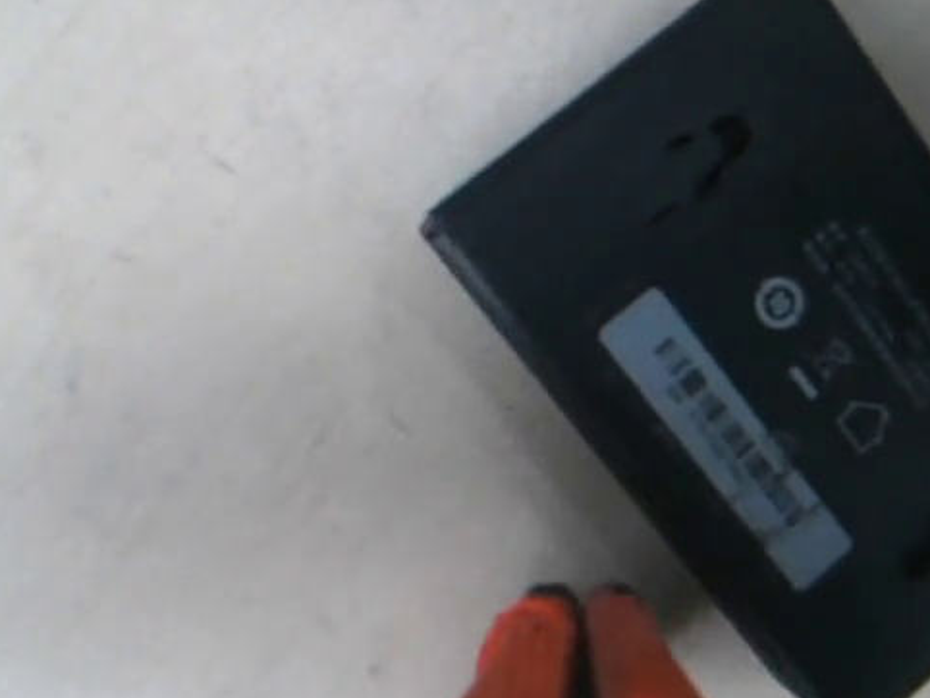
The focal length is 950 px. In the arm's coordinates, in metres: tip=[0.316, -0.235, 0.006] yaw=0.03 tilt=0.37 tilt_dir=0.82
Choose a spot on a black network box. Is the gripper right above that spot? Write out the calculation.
Black network box: at (726, 255)
Spot straight below the gripper: (574, 635)
Offset right in the picture ≈ 0.010 m
Offset up in the picture ≈ 0.049 m
Picture right, in the arm's axes = (cos(yaw), sin(yaw)) = (cos(0.03), sin(0.03)) = (1.000, 0.030)
Picture up, in the arm's axes = (-sin(yaw), cos(yaw)) = (-0.030, 1.000)
Move = offset right · picture right + offset up · picture up = 0.010 · (1.000, 0.030) + 0.049 · (-0.030, 1.000) = (0.009, 0.049) m
Goal = tip + move = (0.316, -0.235) + (0.009, 0.049) = (0.325, -0.186) m
Length of the move = √(0.009² + 0.049²) = 0.050 m
Lined up (within 0.02 m)? 0.050 ≥ 0.02, so no
